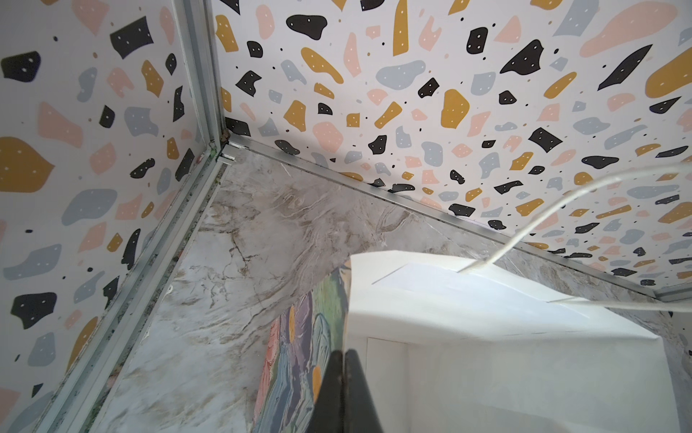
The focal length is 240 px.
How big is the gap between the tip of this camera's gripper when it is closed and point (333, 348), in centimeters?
0.8

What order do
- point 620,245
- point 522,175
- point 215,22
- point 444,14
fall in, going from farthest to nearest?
point 620,245 > point 522,175 > point 215,22 > point 444,14

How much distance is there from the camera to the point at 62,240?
0.777 ft

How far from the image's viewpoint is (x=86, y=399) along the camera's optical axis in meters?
0.269

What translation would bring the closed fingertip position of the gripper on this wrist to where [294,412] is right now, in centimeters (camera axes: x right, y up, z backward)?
(-2.2, -3.2, -2.2)

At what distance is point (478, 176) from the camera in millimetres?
468

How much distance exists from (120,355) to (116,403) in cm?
4.5

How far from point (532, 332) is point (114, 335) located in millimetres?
464

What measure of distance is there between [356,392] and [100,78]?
332mm

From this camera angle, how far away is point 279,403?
14.2 cm

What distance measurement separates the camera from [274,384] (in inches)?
6.89

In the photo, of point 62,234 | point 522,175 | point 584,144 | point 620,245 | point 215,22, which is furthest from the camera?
point 620,245

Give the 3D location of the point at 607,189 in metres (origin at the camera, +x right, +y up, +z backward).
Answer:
(0.489, 0.069, -0.445)

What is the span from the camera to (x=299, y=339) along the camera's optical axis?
0.146 metres

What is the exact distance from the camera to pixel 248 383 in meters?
0.297

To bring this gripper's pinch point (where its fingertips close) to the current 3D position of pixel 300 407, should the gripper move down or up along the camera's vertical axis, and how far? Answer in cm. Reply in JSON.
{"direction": "down", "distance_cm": 2.4}

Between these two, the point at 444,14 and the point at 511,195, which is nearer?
the point at 444,14

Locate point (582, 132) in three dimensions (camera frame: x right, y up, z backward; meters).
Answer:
(0.368, 0.138, -0.370)

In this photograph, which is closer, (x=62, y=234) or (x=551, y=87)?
(x=62, y=234)

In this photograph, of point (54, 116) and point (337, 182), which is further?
point (337, 182)

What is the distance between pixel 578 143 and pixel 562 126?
1.94 inches

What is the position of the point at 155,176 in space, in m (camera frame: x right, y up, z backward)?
(-0.266, 0.070, -0.346)

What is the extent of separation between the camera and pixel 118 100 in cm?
25.3

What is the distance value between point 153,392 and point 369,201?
15.86 inches

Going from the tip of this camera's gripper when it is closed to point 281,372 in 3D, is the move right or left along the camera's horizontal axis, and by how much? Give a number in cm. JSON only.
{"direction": "left", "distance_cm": 4.1}

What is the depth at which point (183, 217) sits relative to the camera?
0.380 meters

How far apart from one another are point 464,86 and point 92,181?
0.464 metres
